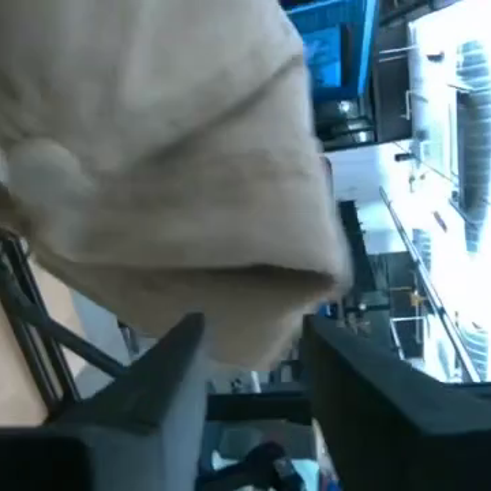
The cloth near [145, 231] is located 4.4 centimetres from the end effector's fingertips.
